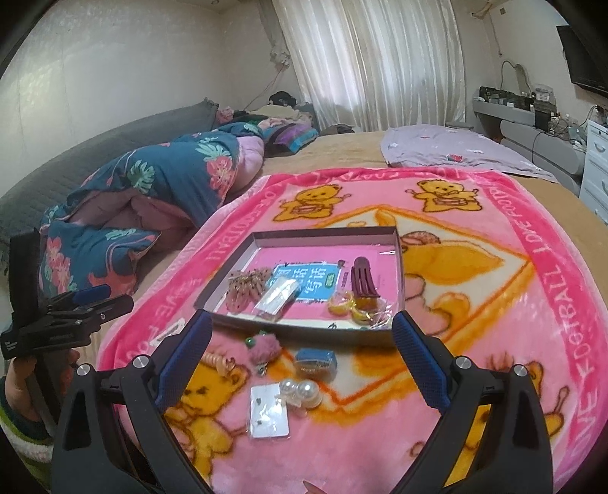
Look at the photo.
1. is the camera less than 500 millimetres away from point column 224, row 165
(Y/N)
N
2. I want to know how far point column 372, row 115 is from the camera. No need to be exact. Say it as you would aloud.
two thousand two hundred eighty-seven millimetres
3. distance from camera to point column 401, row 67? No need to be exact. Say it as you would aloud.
one thousand eight hundred eighteen millimetres
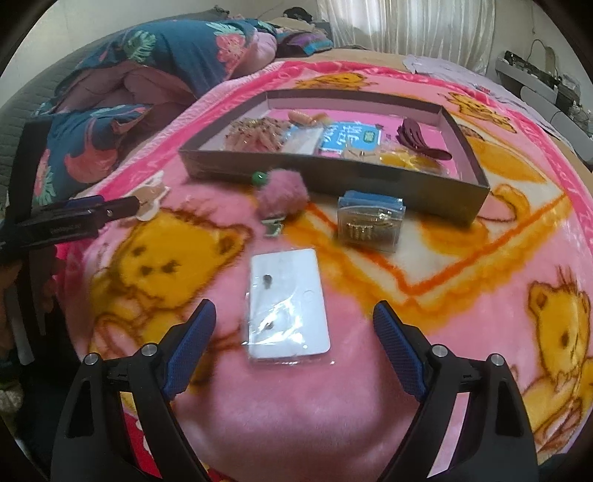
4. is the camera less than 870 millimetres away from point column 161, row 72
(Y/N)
Y
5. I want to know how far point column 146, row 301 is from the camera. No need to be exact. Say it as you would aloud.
one hundred forty-two millimetres
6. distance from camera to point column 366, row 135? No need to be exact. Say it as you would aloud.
two hundred forty-five millimetres
